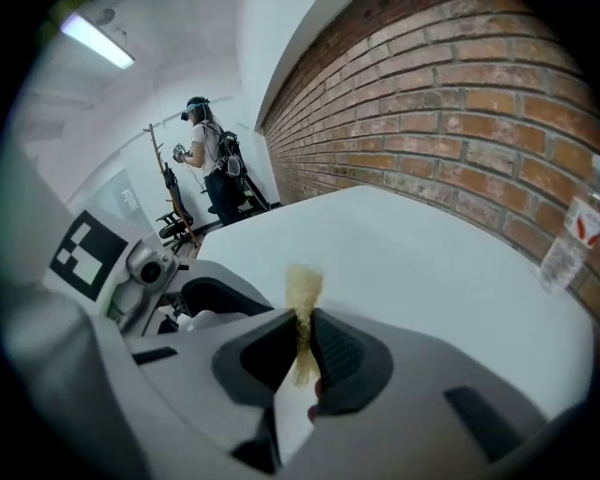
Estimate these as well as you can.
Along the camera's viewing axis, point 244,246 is twenty-nine centimetres out.
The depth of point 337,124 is fifty-two centimetres.
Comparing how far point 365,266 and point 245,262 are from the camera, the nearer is point 365,266.
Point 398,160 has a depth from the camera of thirty-five centimetres.
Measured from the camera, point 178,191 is one hundred sixty-nine centimetres away.
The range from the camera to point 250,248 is twenty-eight centimetres.
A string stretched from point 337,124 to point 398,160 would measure thirty-four centimetres.
